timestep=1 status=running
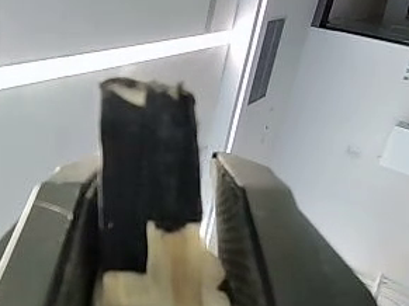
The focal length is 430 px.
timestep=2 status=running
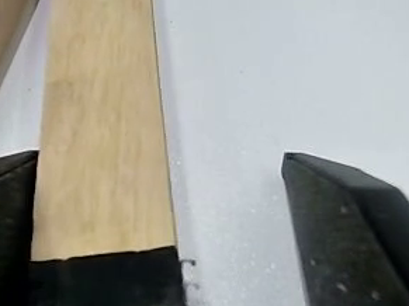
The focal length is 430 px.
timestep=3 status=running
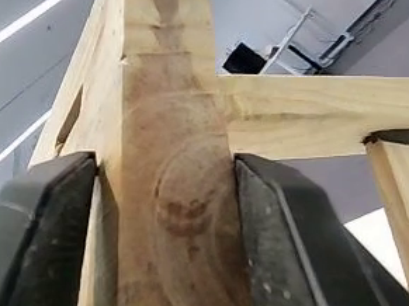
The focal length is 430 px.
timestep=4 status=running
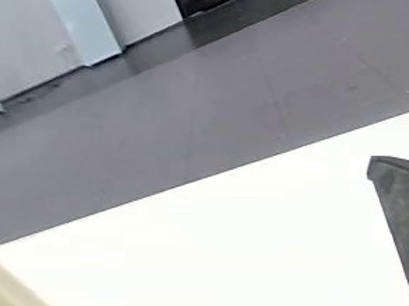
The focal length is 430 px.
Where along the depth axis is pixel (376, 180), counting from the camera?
9.8 cm.

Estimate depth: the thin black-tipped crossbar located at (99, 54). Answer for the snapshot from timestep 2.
10.0 cm.

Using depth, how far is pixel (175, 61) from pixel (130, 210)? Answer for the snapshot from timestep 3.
4.4 cm.

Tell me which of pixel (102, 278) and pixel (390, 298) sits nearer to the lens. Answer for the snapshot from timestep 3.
Pixel (390, 298).

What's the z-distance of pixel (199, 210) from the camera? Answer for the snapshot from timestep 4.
39.4 cm.

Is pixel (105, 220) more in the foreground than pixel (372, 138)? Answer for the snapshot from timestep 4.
No.

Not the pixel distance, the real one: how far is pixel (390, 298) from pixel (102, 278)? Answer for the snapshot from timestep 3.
5.3 cm.

